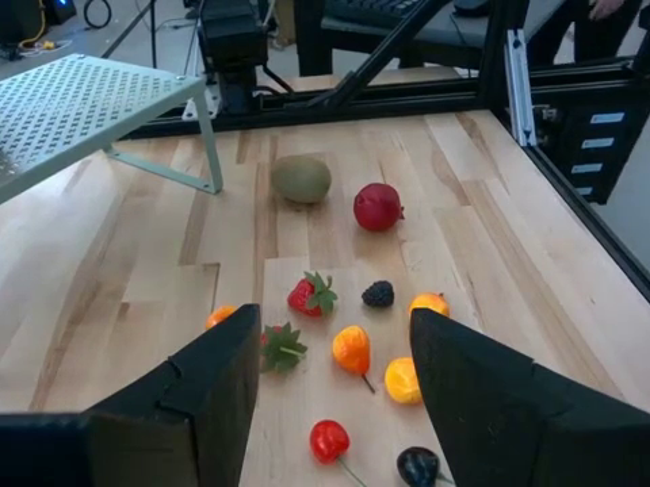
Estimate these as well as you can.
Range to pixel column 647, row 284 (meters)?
0.383

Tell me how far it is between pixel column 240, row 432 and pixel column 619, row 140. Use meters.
0.782

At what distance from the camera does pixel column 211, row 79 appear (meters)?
0.615

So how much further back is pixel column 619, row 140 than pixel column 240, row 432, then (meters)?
0.603

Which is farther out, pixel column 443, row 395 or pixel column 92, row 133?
pixel column 92, row 133

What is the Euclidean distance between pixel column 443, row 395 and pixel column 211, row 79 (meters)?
0.618

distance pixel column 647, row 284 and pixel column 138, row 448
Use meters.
0.448

